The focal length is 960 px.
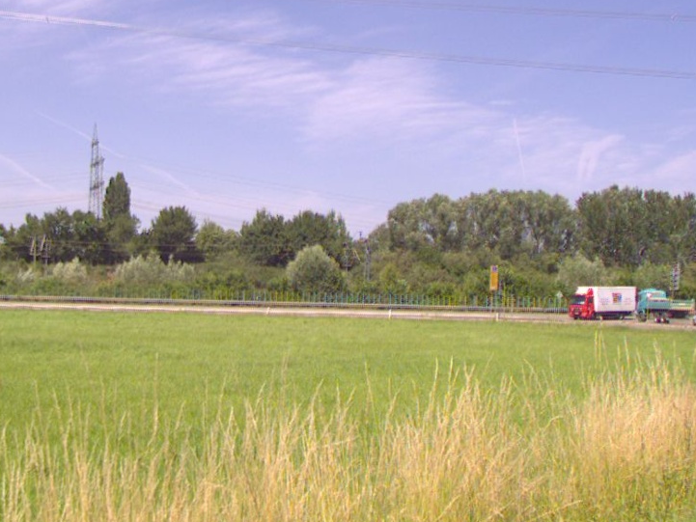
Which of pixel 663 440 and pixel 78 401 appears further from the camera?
pixel 78 401

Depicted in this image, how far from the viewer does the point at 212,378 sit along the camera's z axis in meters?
27.7

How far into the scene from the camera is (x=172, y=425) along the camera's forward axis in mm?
18101

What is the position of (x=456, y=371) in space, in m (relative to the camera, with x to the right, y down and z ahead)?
(3.48, 3.57, 32.39)

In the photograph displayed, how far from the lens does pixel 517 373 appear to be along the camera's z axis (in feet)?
108

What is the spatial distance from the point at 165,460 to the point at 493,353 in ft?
99.9

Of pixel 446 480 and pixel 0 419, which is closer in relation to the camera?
pixel 446 480

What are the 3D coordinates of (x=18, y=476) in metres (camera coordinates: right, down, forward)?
(-4.74, 2.97, 13.18)

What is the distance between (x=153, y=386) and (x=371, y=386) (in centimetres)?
620

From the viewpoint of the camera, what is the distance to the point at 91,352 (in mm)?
33846

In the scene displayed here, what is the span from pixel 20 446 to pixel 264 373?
13984mm

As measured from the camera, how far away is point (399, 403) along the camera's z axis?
2316 cm

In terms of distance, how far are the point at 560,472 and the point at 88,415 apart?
14.2m

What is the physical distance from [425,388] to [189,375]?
7025 millimetres

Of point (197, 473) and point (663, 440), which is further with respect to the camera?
point (197, 473)

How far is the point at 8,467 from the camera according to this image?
13077mm

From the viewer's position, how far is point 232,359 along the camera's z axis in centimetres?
3321

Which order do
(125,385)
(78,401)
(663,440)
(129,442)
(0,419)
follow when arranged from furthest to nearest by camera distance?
(125,385) → (78,401) → (0,419) → (129,442) → (663,440)

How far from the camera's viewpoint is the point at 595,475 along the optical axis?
6653 mm

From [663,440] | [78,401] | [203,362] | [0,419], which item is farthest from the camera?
[203,362]

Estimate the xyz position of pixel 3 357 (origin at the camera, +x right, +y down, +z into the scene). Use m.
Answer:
(-11.61, 3.11, 30.91)

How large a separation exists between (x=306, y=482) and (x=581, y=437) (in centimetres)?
752

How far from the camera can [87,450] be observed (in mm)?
15323
